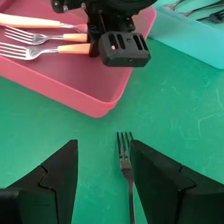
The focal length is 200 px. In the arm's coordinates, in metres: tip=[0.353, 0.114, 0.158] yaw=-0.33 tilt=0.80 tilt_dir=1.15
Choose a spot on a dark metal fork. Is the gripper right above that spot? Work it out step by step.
Dark metal fork: pixel (125, 155)
Going straight down, the gripper lands at: (82, 183)
Offset right in the picture: about 0.056 m
Offset up in the picture: about 0.036 m
Picture right, in the arm's axes = (cos(yaw), sin(yaw)) = (cos(-0.33), sin(-0.33)) = (0.946, -0.324)
Picture up, in the arm's axes = (-sin(yaw), cos(yaw)) = (0.324, 0.946)
Move = offset right * picture right + offset up * picture up = 0.056 * (0.946, -0.324) + 0.036 * (0.324, 0.946) = (0.065, 0.016) m
Goal = tip + move = (0.353, 0.114) + (0.065, 0.016) = (0.418, 0.130) m
Length of the move = sqrt(0.065^2 + 0.016^2) = 0.067 m
Lined up (within 0.02 m)? 0.067 >= 0.02, so no
